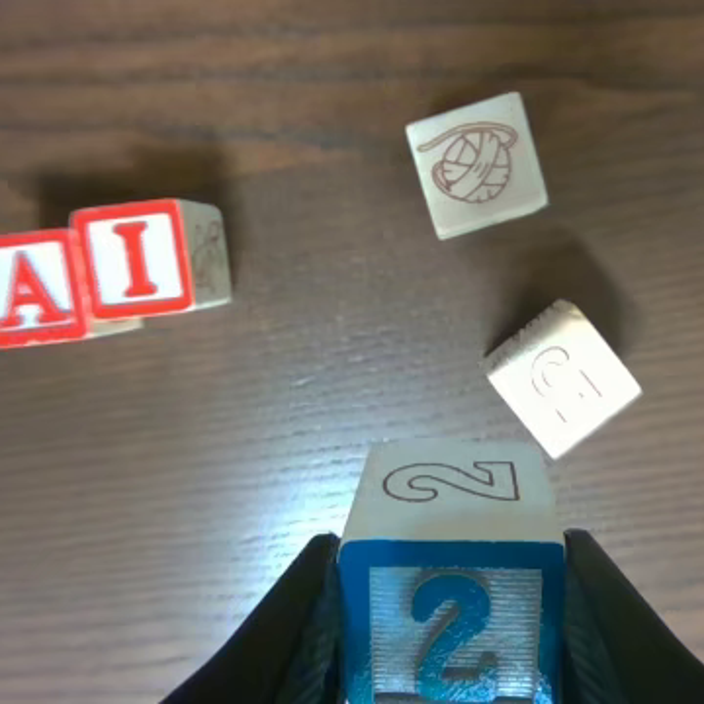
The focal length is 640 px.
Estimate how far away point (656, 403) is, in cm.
19.9
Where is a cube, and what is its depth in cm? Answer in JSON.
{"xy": [452, 538], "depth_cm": 8.0}
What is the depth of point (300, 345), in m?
0.20
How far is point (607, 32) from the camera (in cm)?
18.4
